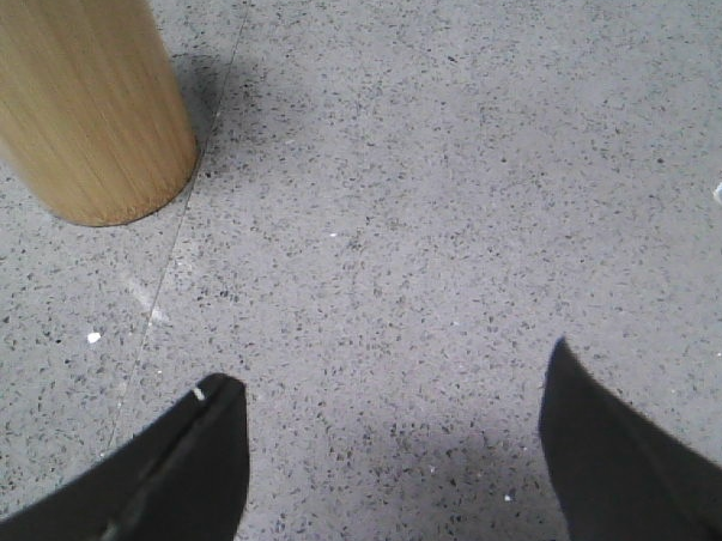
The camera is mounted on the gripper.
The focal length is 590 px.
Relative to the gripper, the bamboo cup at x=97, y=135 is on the left.
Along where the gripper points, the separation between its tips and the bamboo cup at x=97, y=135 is 5.2 in.
